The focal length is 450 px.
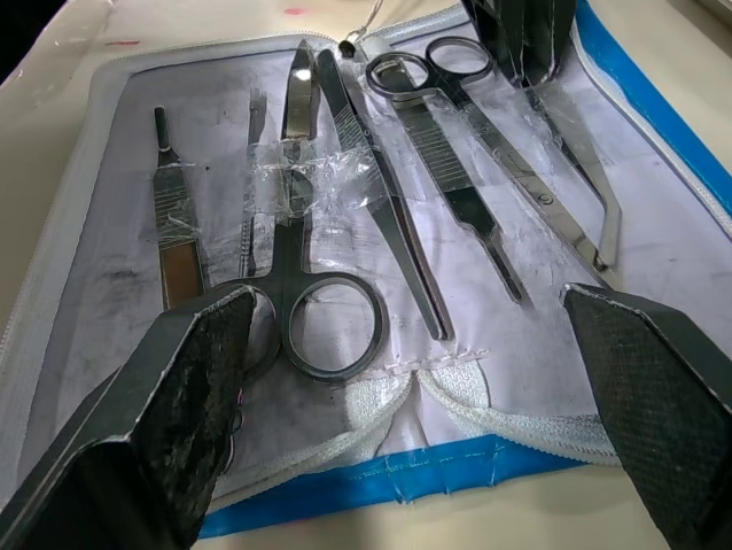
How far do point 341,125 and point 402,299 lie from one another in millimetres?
67

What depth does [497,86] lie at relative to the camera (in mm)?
154

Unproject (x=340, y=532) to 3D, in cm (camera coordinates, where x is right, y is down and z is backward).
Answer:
(-0.5, 4.6, -8.2)

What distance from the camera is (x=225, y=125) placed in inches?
5.88

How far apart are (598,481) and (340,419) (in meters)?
0.049

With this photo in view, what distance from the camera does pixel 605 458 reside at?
81mm

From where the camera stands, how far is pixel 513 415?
0.290ft

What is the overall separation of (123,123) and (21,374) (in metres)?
0.095

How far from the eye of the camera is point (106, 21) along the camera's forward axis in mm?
215

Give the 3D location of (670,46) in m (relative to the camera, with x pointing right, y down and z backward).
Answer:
(0.105, -0.079, -0.154)

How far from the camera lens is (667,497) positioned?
2.73 inches

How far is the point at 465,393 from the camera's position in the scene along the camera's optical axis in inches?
3.63

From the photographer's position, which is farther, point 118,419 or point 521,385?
point 521,385

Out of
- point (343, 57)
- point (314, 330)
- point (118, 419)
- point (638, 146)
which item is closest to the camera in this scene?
point (118, 419)

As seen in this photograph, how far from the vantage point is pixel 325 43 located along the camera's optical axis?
176 mm

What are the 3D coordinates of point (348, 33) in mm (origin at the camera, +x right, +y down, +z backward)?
(-7, -98, -182)

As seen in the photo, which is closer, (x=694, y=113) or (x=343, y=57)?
(x=694, y=113)

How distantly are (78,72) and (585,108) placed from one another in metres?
0.197

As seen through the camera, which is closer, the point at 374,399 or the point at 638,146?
the point at 374,399

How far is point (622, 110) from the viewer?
0.453ft

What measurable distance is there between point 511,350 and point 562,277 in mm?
24

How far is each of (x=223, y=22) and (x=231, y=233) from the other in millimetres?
131

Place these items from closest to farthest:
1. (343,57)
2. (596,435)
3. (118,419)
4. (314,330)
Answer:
(118,419) → (596,435) → (314,330) → (343,57)
